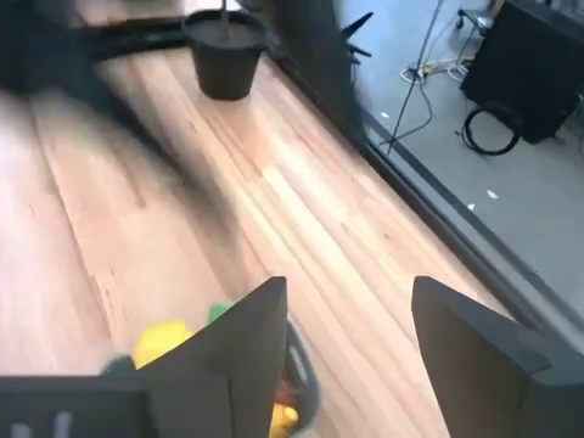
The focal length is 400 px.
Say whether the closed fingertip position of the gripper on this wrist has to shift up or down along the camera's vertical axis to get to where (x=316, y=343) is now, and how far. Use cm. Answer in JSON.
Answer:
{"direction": "down", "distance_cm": 10.5}

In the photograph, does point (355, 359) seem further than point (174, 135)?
No

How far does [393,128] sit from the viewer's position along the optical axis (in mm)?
2119

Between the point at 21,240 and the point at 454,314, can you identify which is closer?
the point at 454,314

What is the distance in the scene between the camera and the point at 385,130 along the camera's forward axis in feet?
6.86

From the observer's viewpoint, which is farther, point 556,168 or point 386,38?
point 386,38

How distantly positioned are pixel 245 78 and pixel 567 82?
6.732ft

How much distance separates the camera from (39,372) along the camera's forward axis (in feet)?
1.13

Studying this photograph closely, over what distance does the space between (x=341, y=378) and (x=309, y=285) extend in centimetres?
10.5

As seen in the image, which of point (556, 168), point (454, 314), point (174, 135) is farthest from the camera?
point (556, 168)

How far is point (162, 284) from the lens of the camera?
16.26 inches

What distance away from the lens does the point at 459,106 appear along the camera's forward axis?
92.92 inches

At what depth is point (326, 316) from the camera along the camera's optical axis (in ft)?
1.35

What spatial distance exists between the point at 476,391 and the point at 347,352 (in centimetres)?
33.6

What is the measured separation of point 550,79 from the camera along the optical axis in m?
1.98

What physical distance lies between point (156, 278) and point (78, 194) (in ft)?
0.50

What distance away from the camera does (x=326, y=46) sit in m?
0.12

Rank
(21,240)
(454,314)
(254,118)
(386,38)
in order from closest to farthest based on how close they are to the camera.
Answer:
(454,314) < (21,240) < (254,118) < (386,38)

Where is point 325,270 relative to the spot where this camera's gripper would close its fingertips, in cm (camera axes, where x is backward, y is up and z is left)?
(-34.2, -4.0, -2.1)

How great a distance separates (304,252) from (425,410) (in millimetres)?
206

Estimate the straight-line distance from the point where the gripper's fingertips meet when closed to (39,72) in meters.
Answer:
0.11

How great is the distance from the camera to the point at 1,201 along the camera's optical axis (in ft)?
1.48

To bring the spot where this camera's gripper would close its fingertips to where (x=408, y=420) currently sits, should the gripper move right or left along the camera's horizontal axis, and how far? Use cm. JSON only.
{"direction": "right", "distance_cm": 9.0}

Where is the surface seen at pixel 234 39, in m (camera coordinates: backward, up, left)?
(-0.576, 0.259, 0.082)

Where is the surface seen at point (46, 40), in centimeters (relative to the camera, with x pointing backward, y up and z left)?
(-10.9, 4.7, 6.5)

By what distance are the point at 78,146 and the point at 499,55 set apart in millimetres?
2312

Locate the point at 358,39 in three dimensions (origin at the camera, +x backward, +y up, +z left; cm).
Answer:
(-276.3, 126.9, -47.3)
